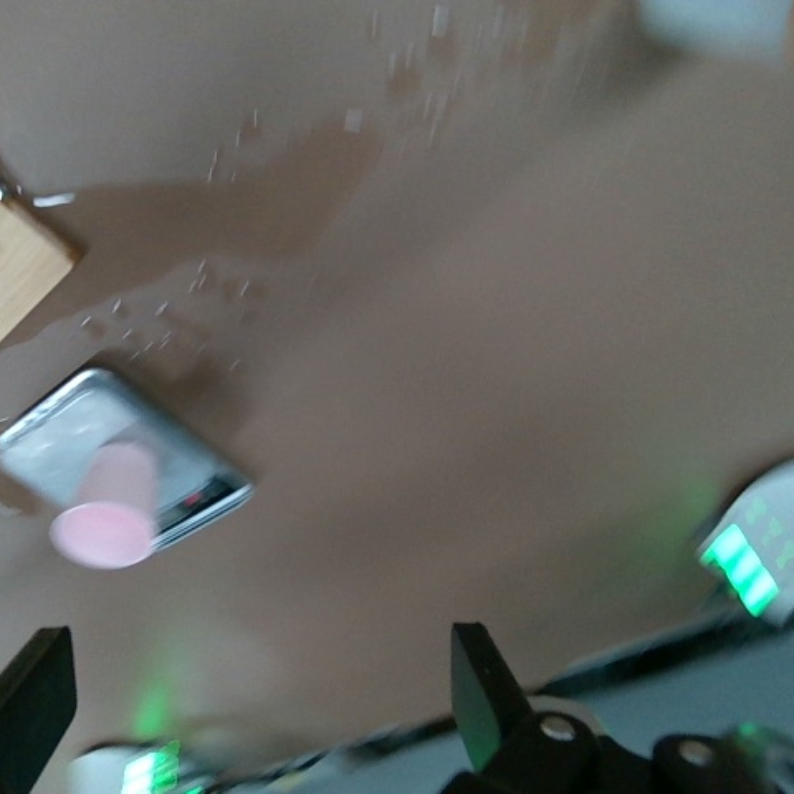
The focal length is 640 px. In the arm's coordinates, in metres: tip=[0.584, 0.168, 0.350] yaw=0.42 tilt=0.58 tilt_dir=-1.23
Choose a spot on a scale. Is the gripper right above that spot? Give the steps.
Scale: pixel (55, 435)
Going straight down, the gripper lands at: (310, 157)
Gap right in the image ≈ -0.219 m
Gap up in the image ≈ -0.224 m
Image right, in the arm's axes = (cos(yaw), sin(yaw)) = (cos(0.42), sin(0.42)) = (0.913, 0.408)
Image up, in the arm's axes = (-sin(yaw), cos(yaw)) = (-0.408, 0.913)
Move = gap right × image right + gap up × image up = -0.219 × (0.913, 0.408) + (-0.224) × (-0.408, 0.913) = (-0.109, -0.294) m
Goal = tip + move = (0.584, 0.168) + (-0.109, -0.294) = (0.475, -0.126) m
Length of the move = √((-0.109)² + (-0.294)²) = 0.314 m
Lined up (within 0.02 m)? 0.314 ≥ 0.02, so no
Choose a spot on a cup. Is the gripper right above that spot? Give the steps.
Cup: pixel (105, 511)
Going straight down, the gripper lands at: (310, 157)
Gap right in the image ≈ -0.153 m
Gap up in the image ≈ -0.224 m
Image right, in the arm's axes = (cos(yaw), sin(yaw)) = (cos(0.42), sin(0.42)) = (0.913, 0.408)
Image up, in the arm's axes = (-sin(yaw), cos(yaw)) = (-0.408, 0.913)
Move = gap right × image right + gap up × image up = -0.153 × (0.913, 0.408) + (-0.224) × (-0.408, 0.913) = (-0.048, -0.267) m
Goal = tip + move = (0.584, 0.168) + (-0.048, -0.267) = (0.536, -0.099) m
Length of the move = √((-0.048)² + (-0.267)²) = 0.271 m
Lined up (within 0.02 m)? 0.271 ≥ 0.02, so no
